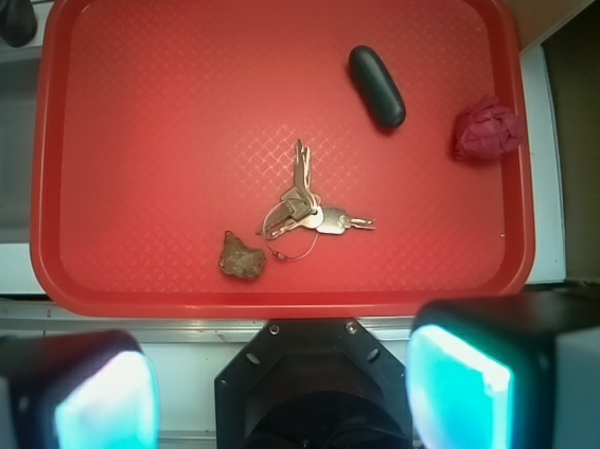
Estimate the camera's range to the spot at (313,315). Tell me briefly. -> From the viewpoint of this photo, the spot at (313,315) is 27.5 cm away.
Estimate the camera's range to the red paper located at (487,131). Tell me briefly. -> From the viewpoint of this photo, the red paper located at (487,131) is 26.7 cm away.
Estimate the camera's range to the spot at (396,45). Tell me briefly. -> From the viewpoint of this photo, the spot at (396,45) is 30.7 cm away.
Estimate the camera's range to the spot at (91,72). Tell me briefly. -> From the viewpoint of this photo, the spot at (91,72) is 28.8 cm away.
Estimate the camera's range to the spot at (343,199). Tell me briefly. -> From the viewpoint of this photo, the spot at (343,199) is 29.6 cm away.
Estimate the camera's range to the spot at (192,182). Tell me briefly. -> From the viewpoint of this photo, the spot at (192,182) is 28.8 cm away.
